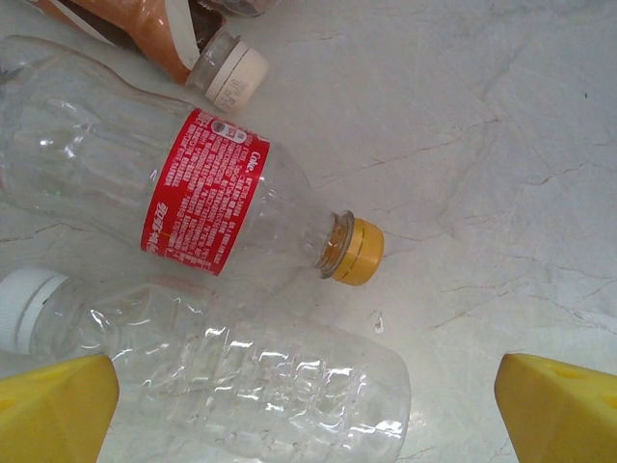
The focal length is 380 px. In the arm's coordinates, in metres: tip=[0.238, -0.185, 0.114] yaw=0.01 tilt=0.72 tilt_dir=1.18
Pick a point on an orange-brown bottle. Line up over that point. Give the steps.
Orange-brown bottle: at (164, 43)
Spot straight below the gripper: (263, 355)
Error right in the picture ~ -0.042 m
Error up in the picture ~ 0.128 m
Picture right, in the arm's axes = (cos(yaw), sin(yaw)) = (cos(0.01), sin(0.01)) = (1.000, 0.010)
Picture up, in the arm's axes = (-sin(yaw), cos(yaw)) = (-0.010, 1.000)
Move = error right * picture right + error up * picture up = -0.042 * (1.000, 0.010) + 0.128 * (-0.010, 1.000) = (-0.043, 0.128) m
Target = tip + move = (0.238, -0.185) + (-0.043, 0.128) = (0.195, -0.057) m
Length of the move = sqrt((-0.043)**2 + 0.128**2) = 0.135 m
Lined up to begin with (within 0.02 m)? 0.135 >= 0.02, so no
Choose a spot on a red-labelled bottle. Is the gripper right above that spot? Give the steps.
Red-labelled bottle: at (207, 193)
Spot straight below the gripper: (263, 355)
Error right in the picture ~ -0.022 m
Error up in the picture ~ 0.055 m
Picture right, in the arm's axes = (cos(yaw), sin(yaw)) = (cos(0.01), sin(0.01)) = (1.000, 0.010)
Picture up, in the arm's axes = (-sin(yaw), cos(yaw)) = (-0.010, 1.000)
Move = error right * picture right + error up * picture up = -0.022 * (1.000, 0.010) + 0.055 * (-0.010, 1.000) = (-0.023, 0.055) m
Target = tip + move = (0.238, -0.185) + (-0.023, 0.055) = (0.215, -0.130) m
Length of the move = sqrt((-0.023)**2 + 0.055**2) = 0.060 m
Lined up (within 0.02 m)? 0.060 >= 0.02, so no
